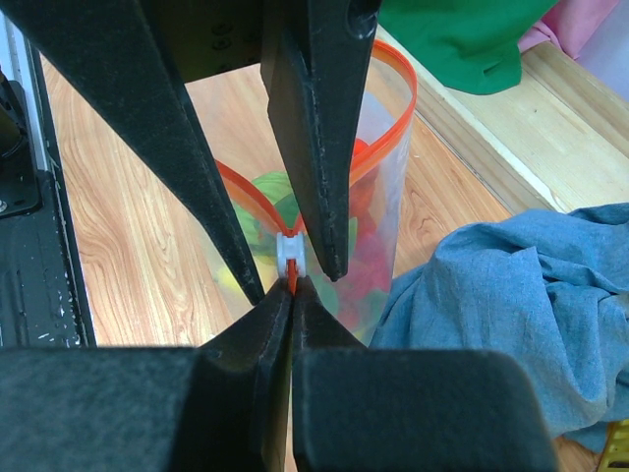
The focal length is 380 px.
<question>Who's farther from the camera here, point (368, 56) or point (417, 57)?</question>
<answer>point (417, 57)</answer>
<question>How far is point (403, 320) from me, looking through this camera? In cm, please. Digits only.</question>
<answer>35.4</answer>
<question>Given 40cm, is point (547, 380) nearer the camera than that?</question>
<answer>Yes.</answer>
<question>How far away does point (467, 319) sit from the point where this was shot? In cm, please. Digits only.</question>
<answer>29.4</answer>
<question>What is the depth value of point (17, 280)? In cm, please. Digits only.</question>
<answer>36.7</answer>
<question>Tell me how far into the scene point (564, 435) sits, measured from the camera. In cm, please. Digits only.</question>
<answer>34.8</answer>
